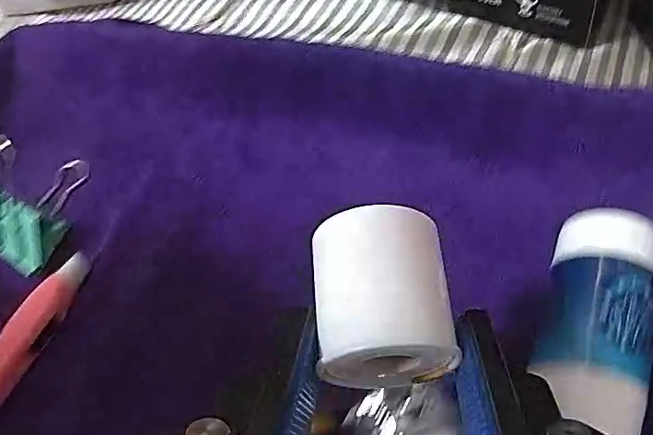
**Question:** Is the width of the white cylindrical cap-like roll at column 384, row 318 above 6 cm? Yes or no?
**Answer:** No

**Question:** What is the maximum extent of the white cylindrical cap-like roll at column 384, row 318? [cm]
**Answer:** 3.8 cm

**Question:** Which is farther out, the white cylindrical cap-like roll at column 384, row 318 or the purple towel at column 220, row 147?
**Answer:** The purple towel

